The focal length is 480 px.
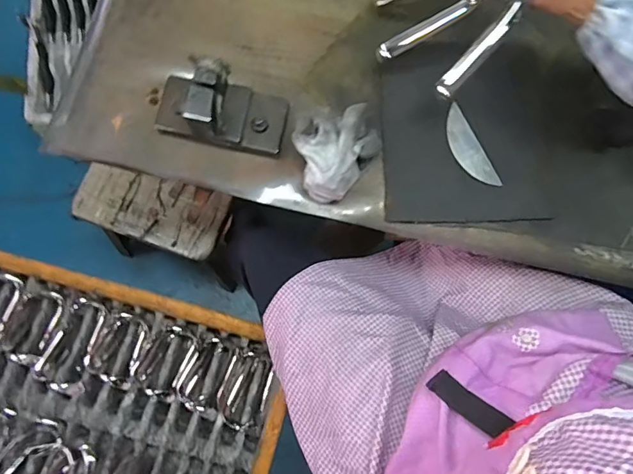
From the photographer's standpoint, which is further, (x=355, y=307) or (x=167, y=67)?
(x=355, y=307)

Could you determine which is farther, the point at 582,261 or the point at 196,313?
the point at 196,313

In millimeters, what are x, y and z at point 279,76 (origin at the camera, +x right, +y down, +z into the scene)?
(-42, -180, 533)

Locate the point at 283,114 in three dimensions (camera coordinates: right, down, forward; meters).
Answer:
(-0.035, -0.131, 0.507)

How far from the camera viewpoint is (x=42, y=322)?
72.7 cm

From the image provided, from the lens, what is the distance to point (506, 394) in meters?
0.433

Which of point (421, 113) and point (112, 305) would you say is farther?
point (112, 305)

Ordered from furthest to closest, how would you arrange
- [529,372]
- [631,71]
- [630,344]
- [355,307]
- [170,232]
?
1. [170,232]
2. [355,307]
3. [630,344]
4. [529,372]
5. [631,71]

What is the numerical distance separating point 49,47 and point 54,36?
0.032m

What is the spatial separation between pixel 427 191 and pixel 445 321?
0.175m

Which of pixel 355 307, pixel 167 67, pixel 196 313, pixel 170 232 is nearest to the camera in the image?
pixel 167 67

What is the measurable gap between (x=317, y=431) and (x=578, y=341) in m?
0.294

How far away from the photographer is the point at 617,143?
502mm

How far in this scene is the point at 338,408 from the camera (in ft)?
1.767

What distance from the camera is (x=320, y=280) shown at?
62.1 centimetres

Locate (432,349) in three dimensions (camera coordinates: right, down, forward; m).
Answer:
(0.133, 0.129, 0.544)

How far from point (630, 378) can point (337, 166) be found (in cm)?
31.3

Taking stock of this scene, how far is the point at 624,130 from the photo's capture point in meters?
0.495

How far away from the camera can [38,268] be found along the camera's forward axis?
718 mm

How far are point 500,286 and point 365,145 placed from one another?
0.267 m

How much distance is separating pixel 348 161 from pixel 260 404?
0.438 m

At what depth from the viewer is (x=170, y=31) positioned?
1.781ft

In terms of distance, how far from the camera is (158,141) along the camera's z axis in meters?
0.521
